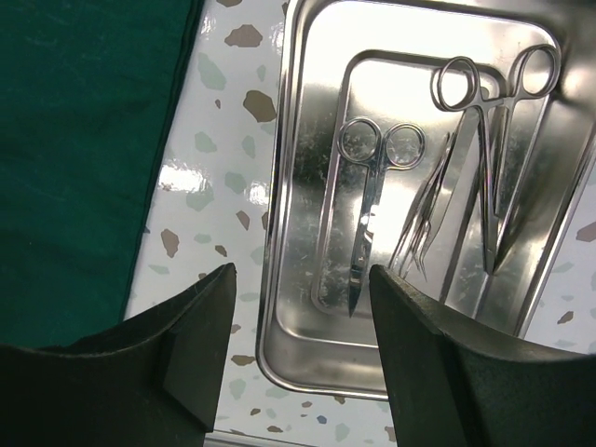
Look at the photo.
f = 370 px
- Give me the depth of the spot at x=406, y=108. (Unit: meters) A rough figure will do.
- 0.21 meters
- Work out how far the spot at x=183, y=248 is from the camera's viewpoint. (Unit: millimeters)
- 252 millimeters
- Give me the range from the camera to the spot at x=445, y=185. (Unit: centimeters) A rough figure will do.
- 22 centimeters
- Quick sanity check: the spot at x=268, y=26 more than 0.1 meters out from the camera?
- Yes
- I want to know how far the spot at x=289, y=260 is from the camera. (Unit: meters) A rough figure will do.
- 0.25 meters
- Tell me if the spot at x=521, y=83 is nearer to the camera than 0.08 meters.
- No
